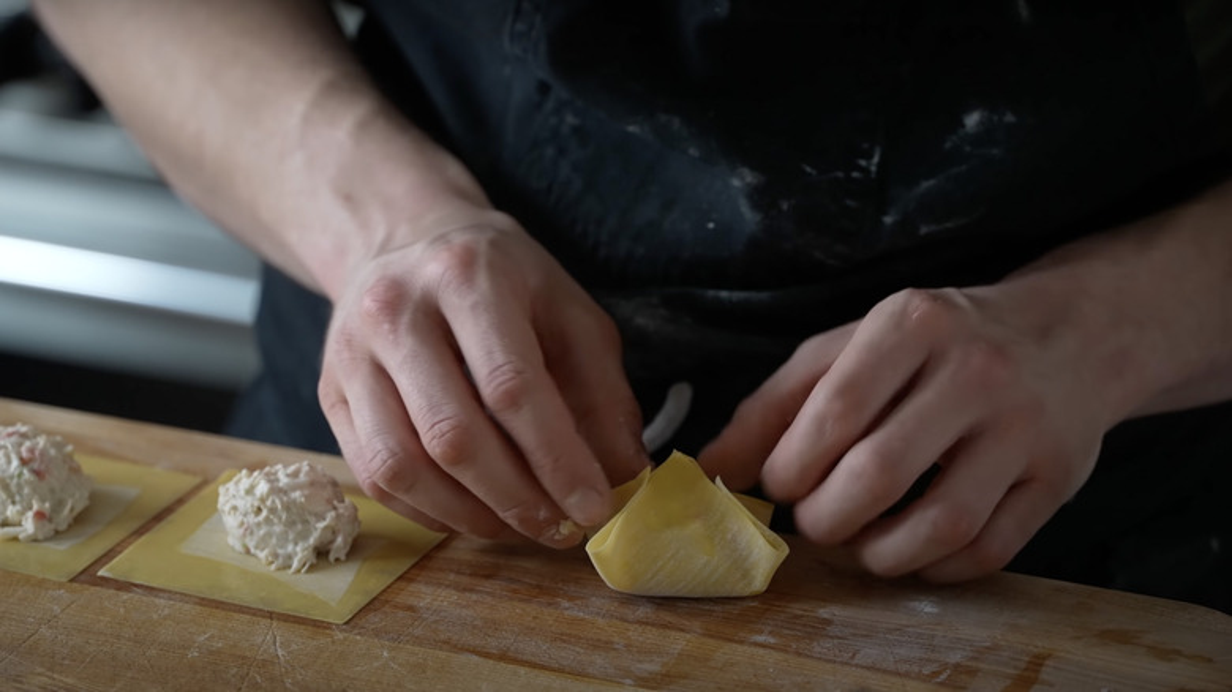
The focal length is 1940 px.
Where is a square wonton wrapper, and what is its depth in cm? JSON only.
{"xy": [258, 583], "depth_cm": 68.2}
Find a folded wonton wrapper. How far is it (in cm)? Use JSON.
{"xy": [686, 536], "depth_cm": 66.6}
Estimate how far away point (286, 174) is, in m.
0.775
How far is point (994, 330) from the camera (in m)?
0.660
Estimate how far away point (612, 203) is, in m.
0.770
